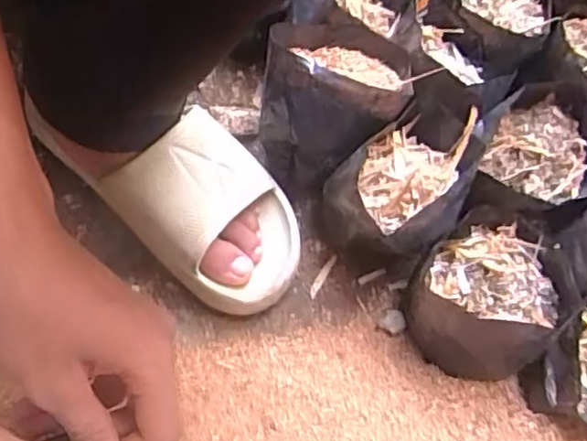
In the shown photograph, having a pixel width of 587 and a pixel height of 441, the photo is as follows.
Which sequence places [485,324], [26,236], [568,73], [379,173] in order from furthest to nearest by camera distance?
1. [568,73]
2. [379,173]
3. [485,324]
4. [26,236]

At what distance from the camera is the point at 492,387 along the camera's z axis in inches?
17.76

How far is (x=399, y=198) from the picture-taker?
440 mm

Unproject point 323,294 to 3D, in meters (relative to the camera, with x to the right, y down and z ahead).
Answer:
(0.023, 0.060, 0.492)

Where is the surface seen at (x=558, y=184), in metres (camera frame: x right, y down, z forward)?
(0.195, -0.025, 0.482)

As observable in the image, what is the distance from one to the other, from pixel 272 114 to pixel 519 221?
0.19m

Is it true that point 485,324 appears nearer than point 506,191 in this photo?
Yes

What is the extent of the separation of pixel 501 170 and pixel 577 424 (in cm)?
18.7

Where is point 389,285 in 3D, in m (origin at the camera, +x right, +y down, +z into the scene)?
(0.076, 0.054, 0.506)

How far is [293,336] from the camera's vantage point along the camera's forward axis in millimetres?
469

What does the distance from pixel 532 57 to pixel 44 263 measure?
41.6 cm

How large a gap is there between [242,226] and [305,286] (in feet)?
0.25

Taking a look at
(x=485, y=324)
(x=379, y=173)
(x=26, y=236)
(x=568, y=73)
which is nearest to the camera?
(x=26, y=236)

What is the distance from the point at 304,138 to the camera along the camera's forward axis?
1.534ft

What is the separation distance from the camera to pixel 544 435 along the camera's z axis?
0.41 meters

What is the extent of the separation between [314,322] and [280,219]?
0.278 feet

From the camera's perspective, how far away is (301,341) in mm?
466

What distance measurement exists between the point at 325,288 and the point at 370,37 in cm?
19.8

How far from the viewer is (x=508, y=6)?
529 mm

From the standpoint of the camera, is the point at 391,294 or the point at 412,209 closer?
the point at 412,209

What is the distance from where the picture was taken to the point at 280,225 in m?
0.48

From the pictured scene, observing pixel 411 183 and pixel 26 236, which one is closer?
pixel 26 236

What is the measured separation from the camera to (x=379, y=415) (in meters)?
0.42
